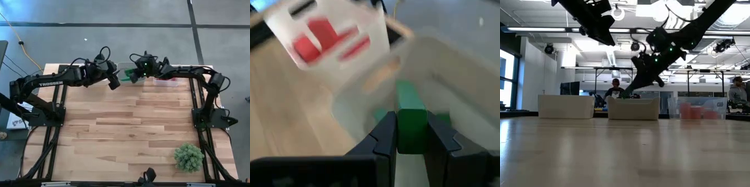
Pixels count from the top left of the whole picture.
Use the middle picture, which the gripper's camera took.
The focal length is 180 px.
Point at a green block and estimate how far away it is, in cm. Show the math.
Position in the image: (410, 120)
Edge pixels: (397, 117), (427, 117)
Span in pixels = 427 − 397 = 30 px
True span ≈ 1.4 cm
Distance from the camera = focal length × true span / span in pixels = 180 × 1.4 / 30 = 8.4 cm
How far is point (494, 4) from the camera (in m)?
1.656
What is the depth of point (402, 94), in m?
0.114
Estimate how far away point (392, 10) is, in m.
1.835
